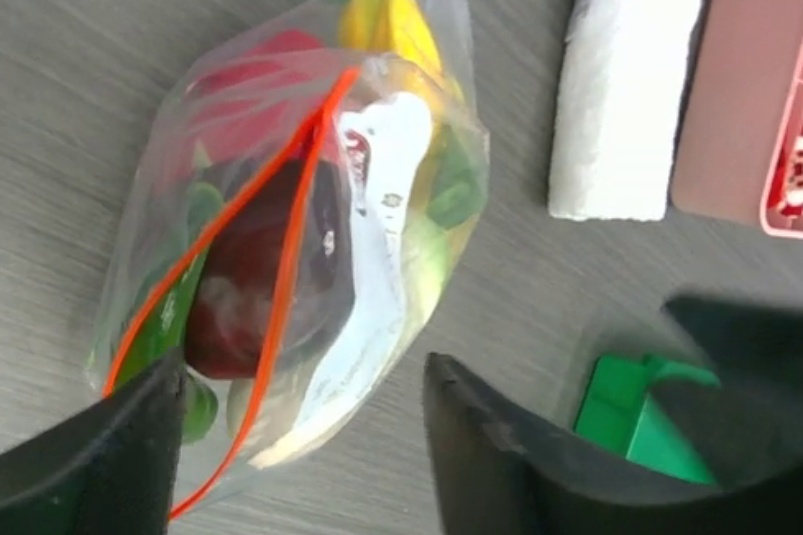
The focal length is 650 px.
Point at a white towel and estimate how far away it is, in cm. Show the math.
Pixel: (637, 9)
Opposite edges: (564, 67), (682, 88)
Span in the image = √((682 - 564)² + (88 - 67)²) = 120 px
Physical span ≈ 8.0 cm
Depth = focal length × physical span / span in the image = 650 × 8.0 / 120 = 43.3 cm
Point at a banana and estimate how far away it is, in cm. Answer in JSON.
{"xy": [363, 2], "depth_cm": 27.9}
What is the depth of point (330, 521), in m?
0.442
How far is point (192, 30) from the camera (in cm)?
32.0
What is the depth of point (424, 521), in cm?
48.9
